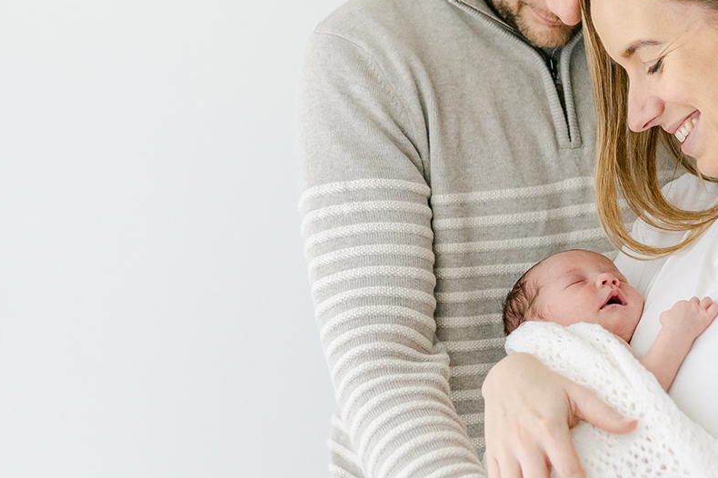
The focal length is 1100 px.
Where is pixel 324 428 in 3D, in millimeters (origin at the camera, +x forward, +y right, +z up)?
(1866, -59, -315)

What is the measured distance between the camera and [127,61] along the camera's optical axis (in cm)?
177

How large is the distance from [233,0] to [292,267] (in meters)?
0.45

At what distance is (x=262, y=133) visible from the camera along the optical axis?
5.92 feet

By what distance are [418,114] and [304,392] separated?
25.2 inches

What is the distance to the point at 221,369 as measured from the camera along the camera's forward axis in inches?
72.5

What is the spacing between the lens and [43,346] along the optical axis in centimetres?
181

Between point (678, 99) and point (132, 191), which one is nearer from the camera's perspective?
point (678, 99)

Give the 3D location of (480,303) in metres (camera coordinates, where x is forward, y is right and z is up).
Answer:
(1.46, 0.16, -0.08)

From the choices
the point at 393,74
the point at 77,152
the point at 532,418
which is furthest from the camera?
the point at 77,152

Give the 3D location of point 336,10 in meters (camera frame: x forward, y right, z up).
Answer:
(1.44, -0.03, 0.30)

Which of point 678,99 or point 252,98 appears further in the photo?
point 252,98

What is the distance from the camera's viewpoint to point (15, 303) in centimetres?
179

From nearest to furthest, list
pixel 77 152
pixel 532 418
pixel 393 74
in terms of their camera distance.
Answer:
1. pixel 532 418
2. pixel 393 74
3. pixel 77 152

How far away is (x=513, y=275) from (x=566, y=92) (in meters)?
0.26

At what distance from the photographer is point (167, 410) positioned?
1.84 meters

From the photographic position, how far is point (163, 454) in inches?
72.8

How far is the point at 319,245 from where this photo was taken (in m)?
1.34

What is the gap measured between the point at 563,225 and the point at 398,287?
305 millimetres

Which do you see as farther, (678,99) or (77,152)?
(77,152)

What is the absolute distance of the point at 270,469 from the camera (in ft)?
6.14

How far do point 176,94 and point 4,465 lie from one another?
2.23 feet

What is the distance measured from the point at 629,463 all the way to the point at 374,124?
1.65 feet
